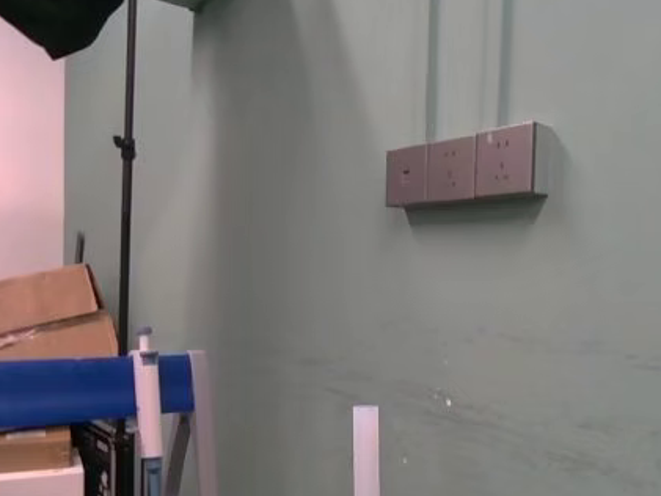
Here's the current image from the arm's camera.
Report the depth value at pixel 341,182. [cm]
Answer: 108.9 centimeters
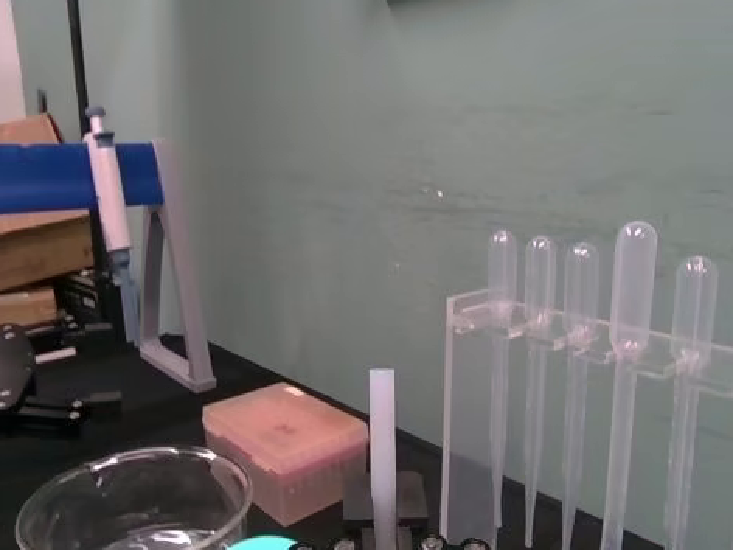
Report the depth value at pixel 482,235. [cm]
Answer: 79.7 centimeters
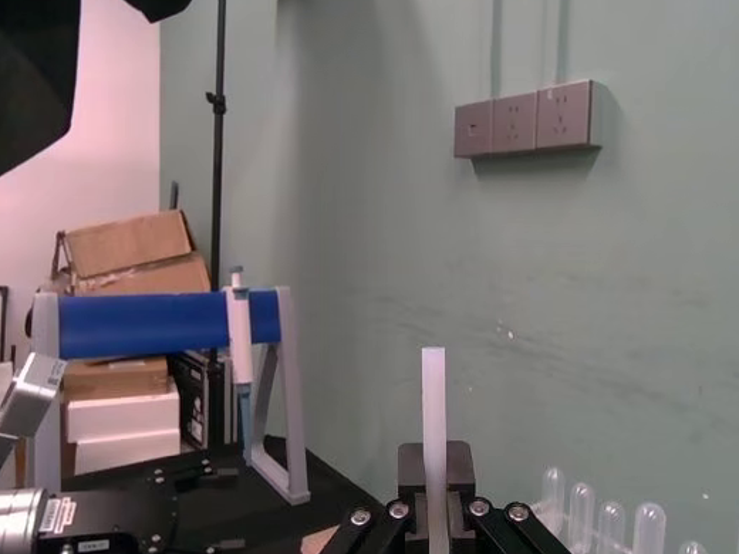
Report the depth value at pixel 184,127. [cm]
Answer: 221.3 centimeters
